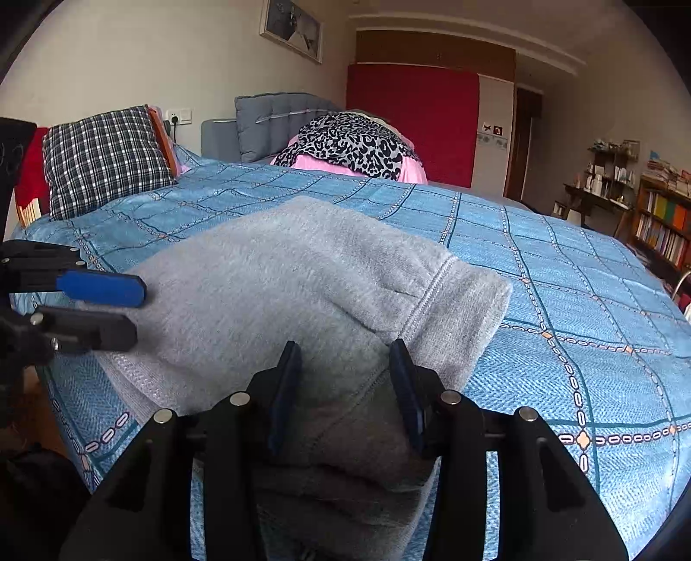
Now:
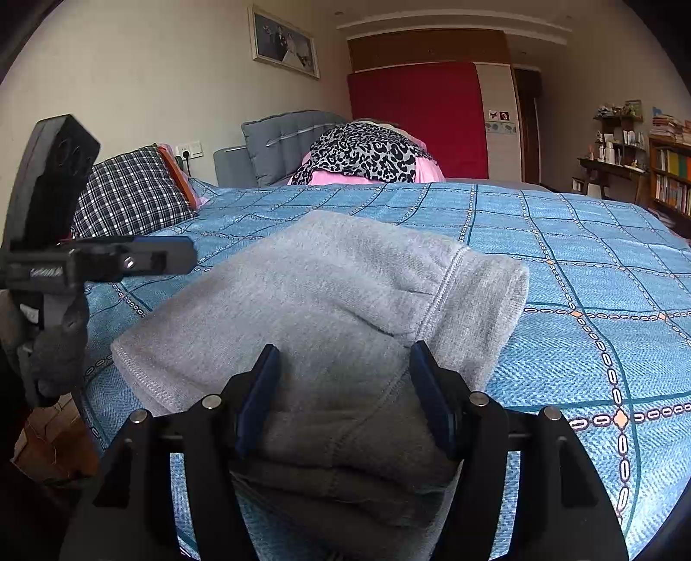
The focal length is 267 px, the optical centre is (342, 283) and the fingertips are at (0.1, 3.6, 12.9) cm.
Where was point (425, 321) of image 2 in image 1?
[409, 322]
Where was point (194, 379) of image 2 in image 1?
[167, 360]
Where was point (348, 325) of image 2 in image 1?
[331, 319]
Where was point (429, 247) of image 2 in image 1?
[420, 250]
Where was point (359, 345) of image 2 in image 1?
[341, 340]
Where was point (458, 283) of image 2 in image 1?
[445, 289]
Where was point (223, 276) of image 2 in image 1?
[203, 249]
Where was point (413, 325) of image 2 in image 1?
[397, 324]
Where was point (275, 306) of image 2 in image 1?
[258, 288]
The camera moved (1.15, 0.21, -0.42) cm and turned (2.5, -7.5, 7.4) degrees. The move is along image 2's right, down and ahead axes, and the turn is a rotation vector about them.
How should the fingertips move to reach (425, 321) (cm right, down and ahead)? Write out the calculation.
Same point in image 1: (409, 322)
Lens distortion: small
Corrected for the turn = (409, 322) rotated by (-2.5, 7.5, -7.4) degrees = (454, 324)
Shift in x = 454 - 425 = 29 px
Pixels from centre = 454 - 342 = 112 px
Depth = (focal length × move right - pixels from centre × move ahead) / shift = (267 × 1.15 - 112 × (-0.42)) / 29 = (307.05 - (-47.04)) / 29 = 354.09 / 29 = 12.2 cm
Right of the camera ≈ 4.0 cm
Down from the camera ≈ 1.9 cm
Offset = (right, down, depth) - fingertips = (4.0, 1.9, 12.2) - (0.1, 3.6, 12.9) = (3.9, -1.7, -0.7) cm
Between the fingers? no
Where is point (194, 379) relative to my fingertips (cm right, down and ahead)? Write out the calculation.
Same point in image 1: (167, 360)
Lens distortion: too large to triangulate
Depth ≈ 12.2 cm
Right of the camera ≈ -8.1 cm
Down from the camera ≈ 5.3 cm
Offset = (right, down, depth) - fingertips = (-8.1, 5.3, 12.2) - (0.1, 3.6, 12.9) = (-8.2, 1.7, -0.7) cm
Between the fingers? no
